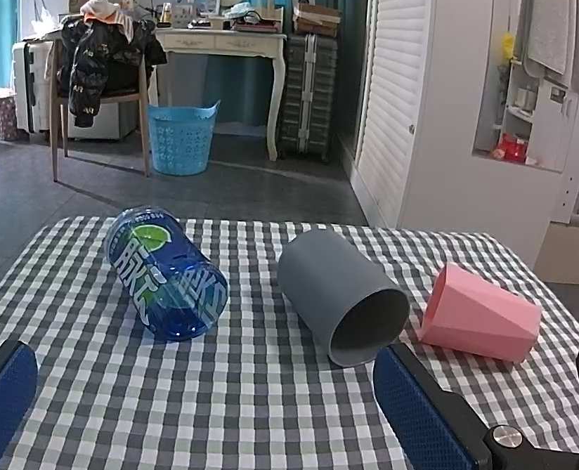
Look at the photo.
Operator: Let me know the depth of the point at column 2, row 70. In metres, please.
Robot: around 2.58m
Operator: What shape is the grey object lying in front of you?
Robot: It is a cylinder with an open end.
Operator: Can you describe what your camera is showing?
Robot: My camera shows a blue bottle-like container, a grey cup and a pink cup lying on their sides on a cloth-covered surface, with a desk, a chair and a suitcase in the room behind.
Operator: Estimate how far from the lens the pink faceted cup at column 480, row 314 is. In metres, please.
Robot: around 0.31m
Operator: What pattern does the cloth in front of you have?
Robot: Black, grey and white checks
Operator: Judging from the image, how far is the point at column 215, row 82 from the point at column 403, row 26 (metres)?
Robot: around 1.50m
